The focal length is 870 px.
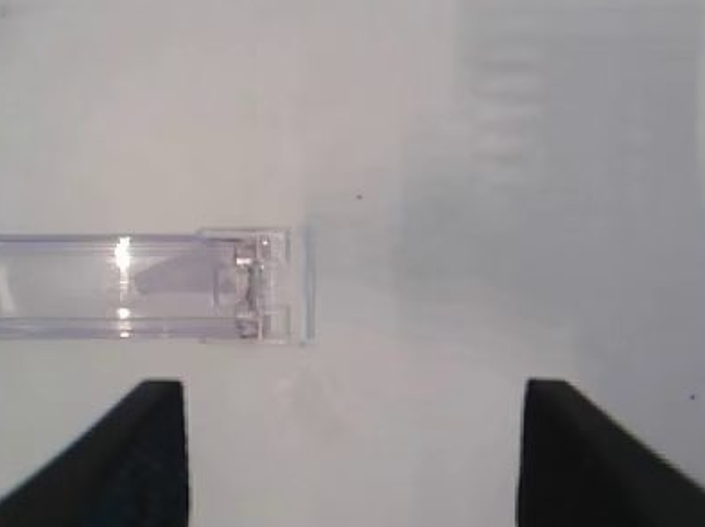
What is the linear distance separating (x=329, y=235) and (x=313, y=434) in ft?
0.227

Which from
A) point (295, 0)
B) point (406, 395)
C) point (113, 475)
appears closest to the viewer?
point (113, 475)

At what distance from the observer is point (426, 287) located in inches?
11.49

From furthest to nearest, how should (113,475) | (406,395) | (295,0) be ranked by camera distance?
(406,395) > (295,0) > (113,475)

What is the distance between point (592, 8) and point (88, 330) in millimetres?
195

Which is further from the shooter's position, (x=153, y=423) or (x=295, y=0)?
(x=295, y=0)

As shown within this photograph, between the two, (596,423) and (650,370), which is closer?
(596,423)

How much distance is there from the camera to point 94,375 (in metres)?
0.297

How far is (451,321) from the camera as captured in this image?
0.963 feet

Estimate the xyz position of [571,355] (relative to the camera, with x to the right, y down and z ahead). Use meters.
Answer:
(0.074, 0.031, 0.295)

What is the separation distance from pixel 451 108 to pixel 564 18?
0.147ft

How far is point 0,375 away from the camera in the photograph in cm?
29.7

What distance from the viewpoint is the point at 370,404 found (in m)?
0.299

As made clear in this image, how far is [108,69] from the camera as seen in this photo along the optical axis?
281 millimetres

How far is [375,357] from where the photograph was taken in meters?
0.296

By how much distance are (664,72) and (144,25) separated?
0.545 ft

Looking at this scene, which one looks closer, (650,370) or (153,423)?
(153,423)

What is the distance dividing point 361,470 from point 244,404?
4.6 centimetres

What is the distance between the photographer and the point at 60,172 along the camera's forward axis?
0.286 meters

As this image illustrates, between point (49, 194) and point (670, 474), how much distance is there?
240 millimetres

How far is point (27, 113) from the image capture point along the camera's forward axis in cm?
28.3

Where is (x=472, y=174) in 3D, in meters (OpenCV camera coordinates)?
(0.039, -0.029, 0.285)

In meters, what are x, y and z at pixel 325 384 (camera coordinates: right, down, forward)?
(-0.009, 0.041, 0.297)
